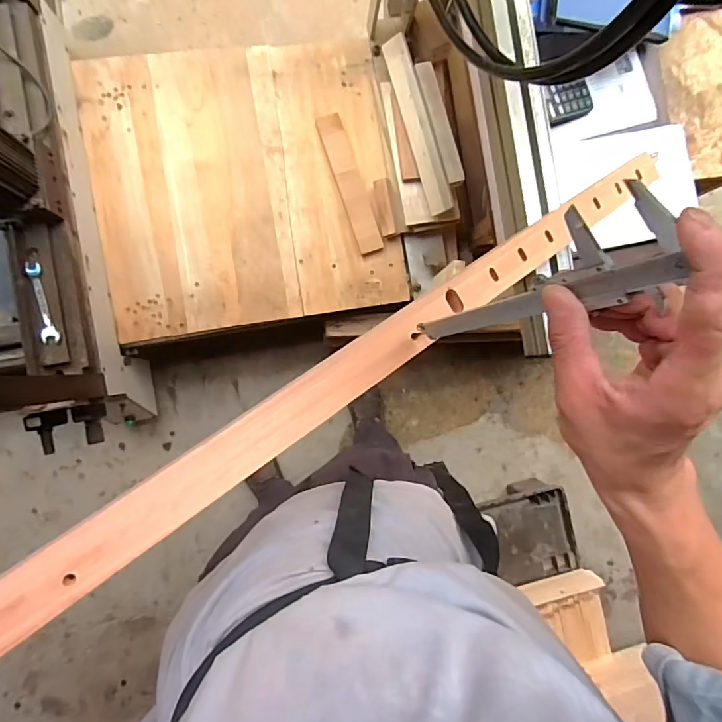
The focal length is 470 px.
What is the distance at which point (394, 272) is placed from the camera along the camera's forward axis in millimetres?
1190

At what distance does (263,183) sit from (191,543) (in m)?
1.07

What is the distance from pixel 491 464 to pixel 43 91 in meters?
1.49

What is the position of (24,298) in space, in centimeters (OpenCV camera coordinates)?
(-67.2, -12.5, 93.1)

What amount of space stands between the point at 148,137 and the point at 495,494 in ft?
4.59

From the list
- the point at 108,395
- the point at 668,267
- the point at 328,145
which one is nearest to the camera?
the point at 668,267

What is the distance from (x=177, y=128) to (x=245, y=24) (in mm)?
563

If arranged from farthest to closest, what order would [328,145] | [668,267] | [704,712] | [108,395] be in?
[328,145], [108,395], [704,712], [668,267]

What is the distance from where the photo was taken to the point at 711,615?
0.984ft

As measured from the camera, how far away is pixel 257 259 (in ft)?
3.82

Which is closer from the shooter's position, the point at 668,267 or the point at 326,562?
the point at 668,267

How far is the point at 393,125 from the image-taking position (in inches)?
45.00

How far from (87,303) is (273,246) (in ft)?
1.43

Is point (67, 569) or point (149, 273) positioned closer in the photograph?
point (67, 569)

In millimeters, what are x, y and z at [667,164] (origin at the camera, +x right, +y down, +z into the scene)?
(609, -390, 926)

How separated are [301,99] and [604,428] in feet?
3.93

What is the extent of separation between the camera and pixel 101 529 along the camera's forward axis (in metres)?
0.32

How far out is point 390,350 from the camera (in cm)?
42.7

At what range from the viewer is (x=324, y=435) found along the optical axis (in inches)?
57.51

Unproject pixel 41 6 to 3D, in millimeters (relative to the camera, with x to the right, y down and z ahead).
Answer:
(-706, -783, 1028)

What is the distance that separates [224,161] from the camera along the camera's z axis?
1.16 meters

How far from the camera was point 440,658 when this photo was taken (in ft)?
0.94

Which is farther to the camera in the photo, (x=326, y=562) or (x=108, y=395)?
(x=108, y=395)
